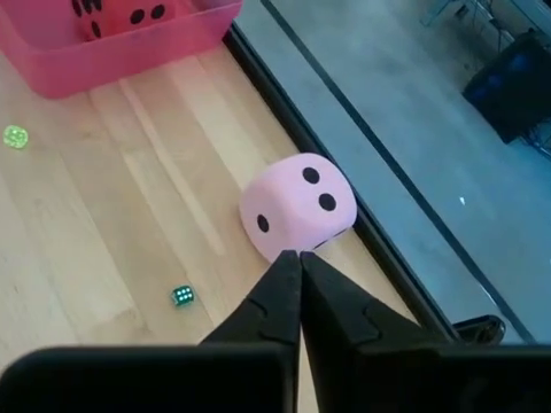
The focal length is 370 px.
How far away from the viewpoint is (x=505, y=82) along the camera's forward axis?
2264 mm

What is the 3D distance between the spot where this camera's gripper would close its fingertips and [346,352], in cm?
4.6

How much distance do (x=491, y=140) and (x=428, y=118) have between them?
1.623 feet

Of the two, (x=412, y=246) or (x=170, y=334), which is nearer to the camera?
(x=170, y=334)

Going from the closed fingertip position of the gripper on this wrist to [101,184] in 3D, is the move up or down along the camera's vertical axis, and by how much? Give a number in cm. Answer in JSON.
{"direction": "up", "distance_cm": 3.8}

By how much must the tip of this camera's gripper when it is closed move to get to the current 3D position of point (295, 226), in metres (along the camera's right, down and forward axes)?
(0.008, -0.002, 0.206)

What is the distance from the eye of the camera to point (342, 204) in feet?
1.103

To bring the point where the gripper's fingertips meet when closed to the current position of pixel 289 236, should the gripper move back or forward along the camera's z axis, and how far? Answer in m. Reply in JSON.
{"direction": "forward", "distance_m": 0.211}

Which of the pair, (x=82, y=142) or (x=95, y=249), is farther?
(x=82, y=142)

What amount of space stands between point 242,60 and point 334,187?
0.233m

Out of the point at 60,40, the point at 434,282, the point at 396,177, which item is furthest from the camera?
the point at 396,177

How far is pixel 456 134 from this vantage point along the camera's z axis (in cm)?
217.0

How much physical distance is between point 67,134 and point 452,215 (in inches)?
71.03

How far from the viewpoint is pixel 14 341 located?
0.250 metres

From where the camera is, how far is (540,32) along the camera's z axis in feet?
7.083

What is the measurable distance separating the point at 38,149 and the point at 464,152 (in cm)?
221.7

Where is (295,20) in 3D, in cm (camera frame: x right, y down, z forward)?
(11.2, -103.9, 207.8)

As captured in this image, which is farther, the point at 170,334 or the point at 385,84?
the point at 385,84

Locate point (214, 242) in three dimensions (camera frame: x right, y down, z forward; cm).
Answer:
(-5.7, 3.3, 34.5)

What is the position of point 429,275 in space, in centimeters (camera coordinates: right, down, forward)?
(64.4, 29.0, 156.9)

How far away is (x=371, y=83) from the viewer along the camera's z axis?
2076mm

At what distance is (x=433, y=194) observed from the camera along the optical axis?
5.970ft

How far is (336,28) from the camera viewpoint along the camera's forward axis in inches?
87.10

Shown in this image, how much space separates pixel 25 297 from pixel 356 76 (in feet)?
6.701

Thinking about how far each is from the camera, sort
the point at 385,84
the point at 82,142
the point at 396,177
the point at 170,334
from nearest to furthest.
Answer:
the point at 170,334
the point at 82,142
the point at 396,177
the point at 385,84

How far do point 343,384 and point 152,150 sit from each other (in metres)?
0.338

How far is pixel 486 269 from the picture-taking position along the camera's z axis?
171.6 centimetres
